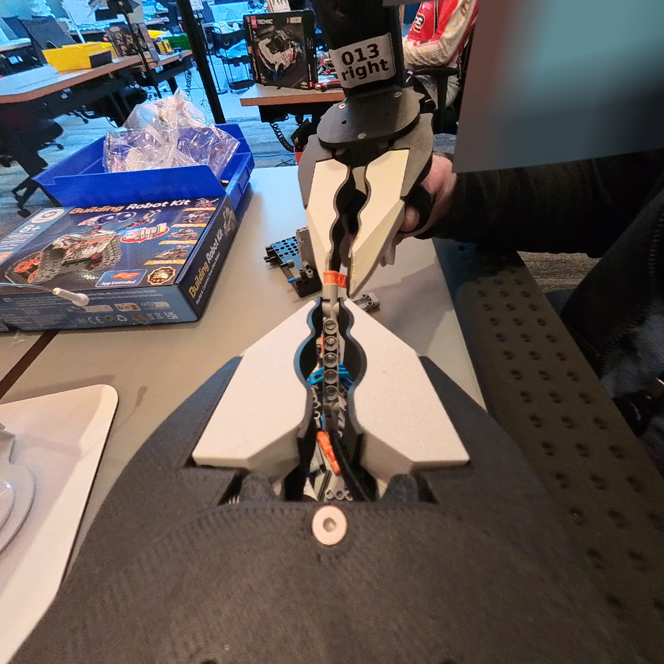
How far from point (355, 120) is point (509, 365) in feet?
0.792

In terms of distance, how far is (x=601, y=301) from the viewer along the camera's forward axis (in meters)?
0.264

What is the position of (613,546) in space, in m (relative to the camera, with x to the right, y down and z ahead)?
(0.175, 0.133, 0.173)

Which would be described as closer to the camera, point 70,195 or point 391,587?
point 391,587

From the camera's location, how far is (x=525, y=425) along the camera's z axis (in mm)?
224

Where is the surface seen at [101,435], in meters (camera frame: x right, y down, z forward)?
(-0.215, 0.097, 0.260)

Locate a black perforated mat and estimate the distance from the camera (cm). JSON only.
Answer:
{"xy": [538, 359], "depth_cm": 26.0}

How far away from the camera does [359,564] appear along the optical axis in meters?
0.045

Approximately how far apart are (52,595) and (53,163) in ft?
13.173

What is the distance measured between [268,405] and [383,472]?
34 mm

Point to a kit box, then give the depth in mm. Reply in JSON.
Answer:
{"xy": [108, 251], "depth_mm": 356}

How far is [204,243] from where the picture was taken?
36.7 centimetres

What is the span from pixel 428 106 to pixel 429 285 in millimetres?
1798

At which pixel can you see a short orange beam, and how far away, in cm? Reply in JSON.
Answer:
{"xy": [334, 278], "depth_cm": 14.7}

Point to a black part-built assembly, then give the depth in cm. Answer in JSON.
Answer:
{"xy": [291, 258], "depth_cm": 38.0}

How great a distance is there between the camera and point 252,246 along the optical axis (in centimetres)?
45.1

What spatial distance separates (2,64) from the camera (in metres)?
2.722

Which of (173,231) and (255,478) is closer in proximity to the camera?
(255,478)

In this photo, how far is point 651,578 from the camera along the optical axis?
0.534 ft

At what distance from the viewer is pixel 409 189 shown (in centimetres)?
16.4

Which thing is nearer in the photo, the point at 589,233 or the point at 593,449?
the point at 593,449
